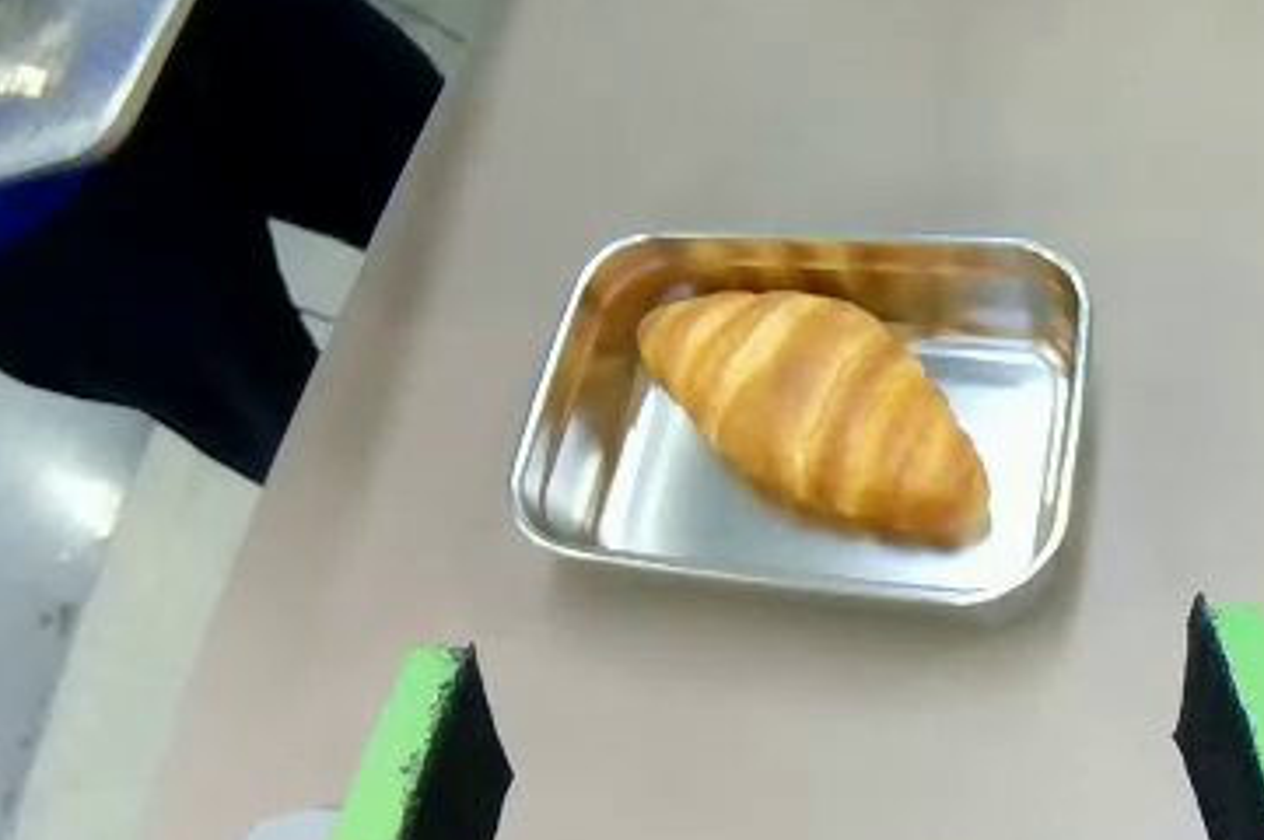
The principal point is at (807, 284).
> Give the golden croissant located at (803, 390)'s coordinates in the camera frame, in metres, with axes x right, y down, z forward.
(-0.002, 0.035, 0.421)
